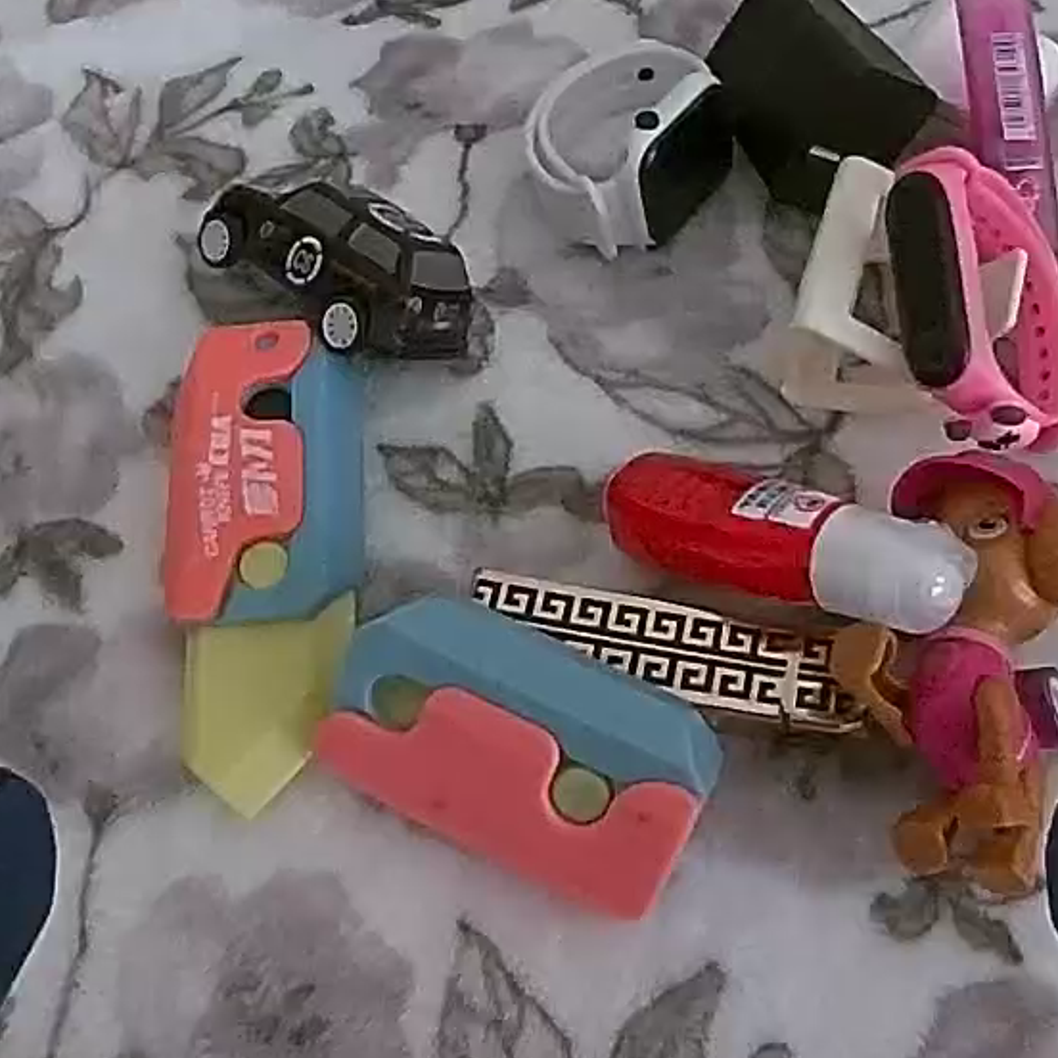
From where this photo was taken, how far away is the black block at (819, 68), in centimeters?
about 26.6 centimeters
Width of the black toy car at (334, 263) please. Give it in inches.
about 1.3 inches
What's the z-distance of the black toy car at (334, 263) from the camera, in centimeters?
about 26.0 centimeters
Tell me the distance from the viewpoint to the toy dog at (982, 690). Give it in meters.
about 0.194 meters
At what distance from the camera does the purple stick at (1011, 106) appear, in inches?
about 10.3 inches
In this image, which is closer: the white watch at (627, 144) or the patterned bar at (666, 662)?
the patterned bar
